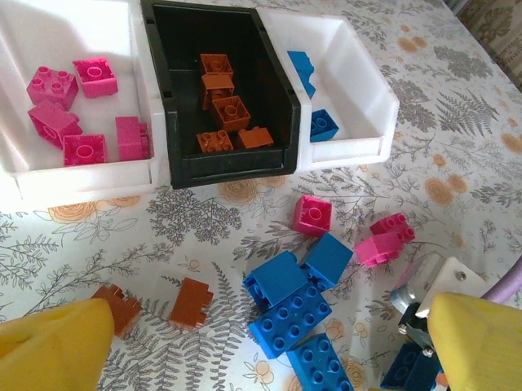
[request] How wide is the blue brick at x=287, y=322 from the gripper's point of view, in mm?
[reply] roughly 31 mm
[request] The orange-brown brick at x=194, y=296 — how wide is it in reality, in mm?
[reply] roughly 19 mm
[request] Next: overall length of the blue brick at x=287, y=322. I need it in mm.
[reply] roughly 65 mm
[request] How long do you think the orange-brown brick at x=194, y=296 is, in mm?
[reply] roughly 33 mm
